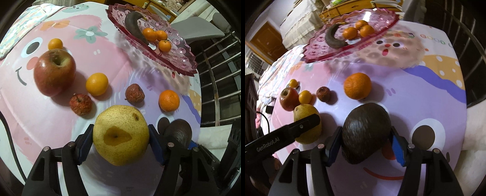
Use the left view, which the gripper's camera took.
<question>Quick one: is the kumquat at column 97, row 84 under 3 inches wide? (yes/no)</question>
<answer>yes</answer>
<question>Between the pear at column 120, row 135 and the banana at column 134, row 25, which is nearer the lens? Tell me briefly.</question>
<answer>The pear sits closer.</answer>
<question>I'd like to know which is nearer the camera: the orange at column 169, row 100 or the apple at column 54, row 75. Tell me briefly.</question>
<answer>Looks like the apple.</answer>
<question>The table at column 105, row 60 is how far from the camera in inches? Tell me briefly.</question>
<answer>Looks like 6 inches.</answer>
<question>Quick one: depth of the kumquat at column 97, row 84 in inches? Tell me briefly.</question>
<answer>Roughly 5 inches.</answer>
